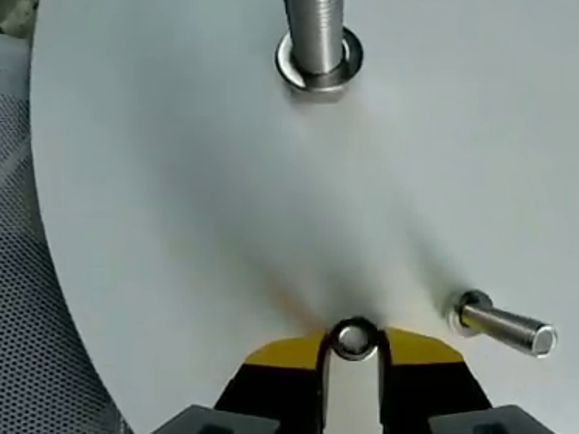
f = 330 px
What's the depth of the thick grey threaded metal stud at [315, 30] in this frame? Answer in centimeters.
Approx. 9.9 cm
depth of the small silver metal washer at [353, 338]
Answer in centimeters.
Approx. 12.6 cm
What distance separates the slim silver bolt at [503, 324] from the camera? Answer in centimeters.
Approx. 8.1 cm
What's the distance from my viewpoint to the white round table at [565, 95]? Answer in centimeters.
Approx. 12.5 cm
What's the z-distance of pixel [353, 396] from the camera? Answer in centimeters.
Approx. 12.6 cm
